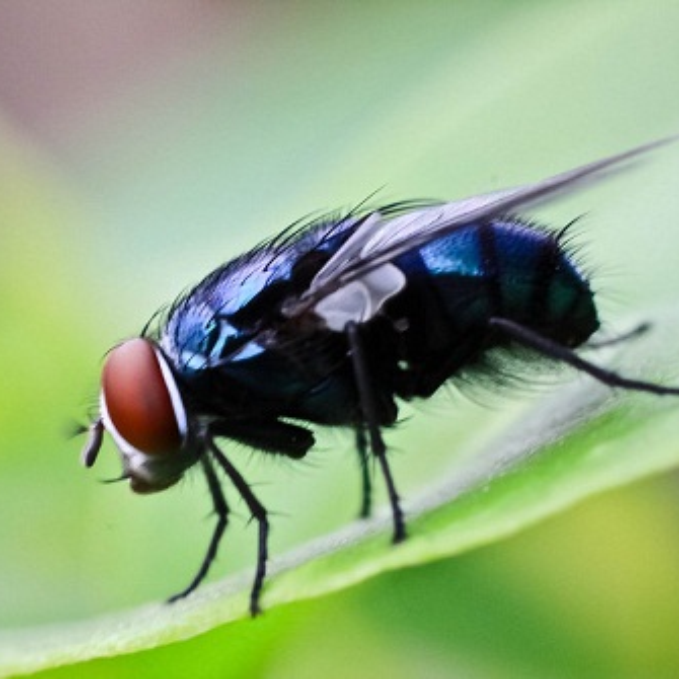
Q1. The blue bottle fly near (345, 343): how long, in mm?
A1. approx. 12 mm

